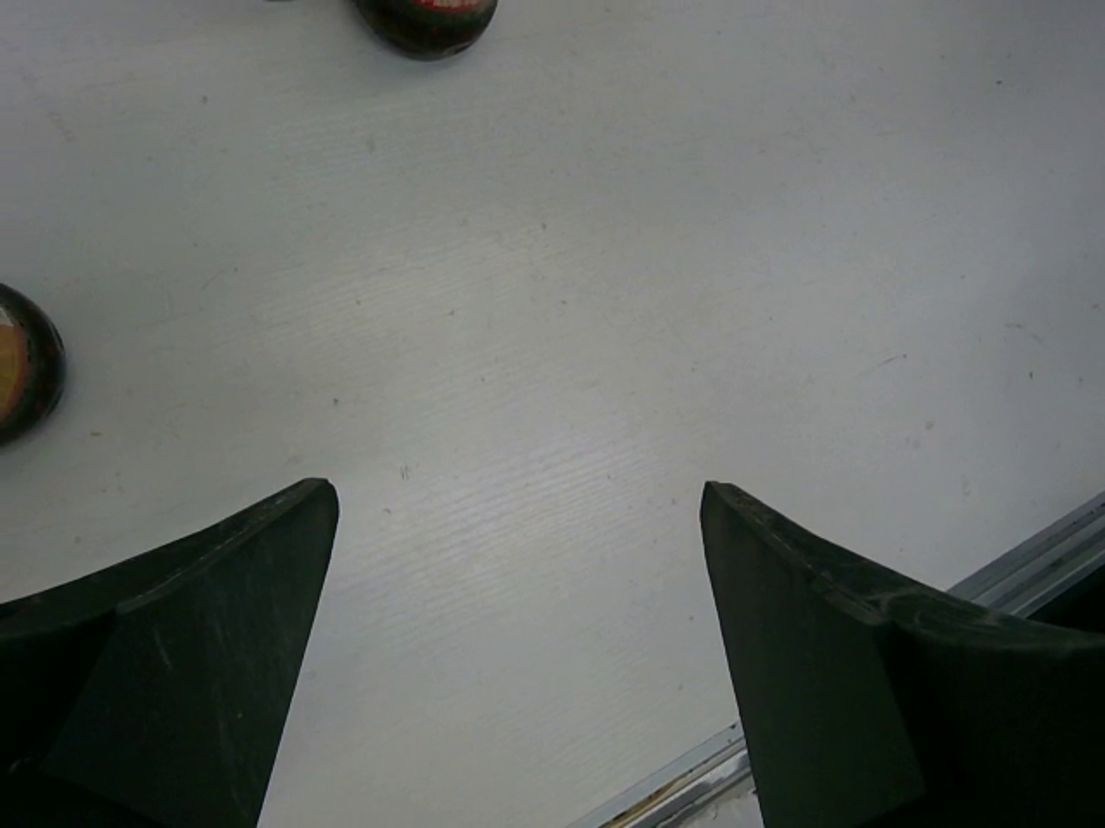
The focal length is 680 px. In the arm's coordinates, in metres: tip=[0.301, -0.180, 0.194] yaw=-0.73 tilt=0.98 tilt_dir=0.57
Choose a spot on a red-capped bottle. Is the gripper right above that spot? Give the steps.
Red-capped bottle: at (427, 30)
Going straight down, the gripper lands at: (389, 473)
Error right in the image: about 0.006 m
Error up in the image: about 0.191 m
Image right, in the arm's axes = (cos(yaw), sin(yaw)) = (cos(-0.73), sin(-0.73)) = (0.745, -0.667)
Image up, in the arm's axes = (-sin(yaw), cos(yaw)) = (0.667, 0.745)
Move = error right * image right + error up * image up = 0.006 * (0.745, -0.667) + 0.191 * (0.667, 0.745) = (0.132, 0.138) m
Goal = tip + move = (0.301, -0.180) + (0.132, 0.138) = (0.433, -0.042) m
Length of the move = sqrt(0.132^2 + 0.138^2) = 0.191 m
Lined up (within 0.02 m)? 0.191 >= 0.02, so no
